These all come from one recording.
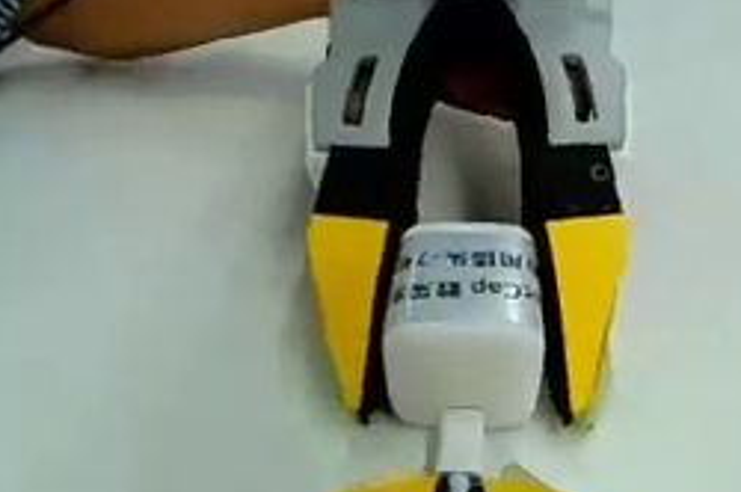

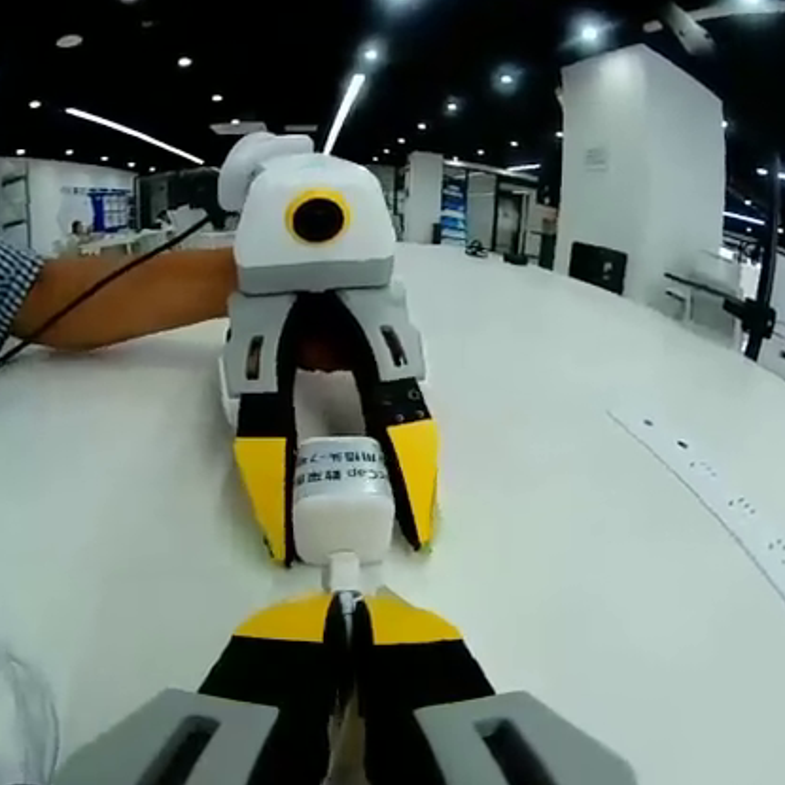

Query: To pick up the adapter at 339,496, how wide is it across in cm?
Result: Approximately 3.3cm
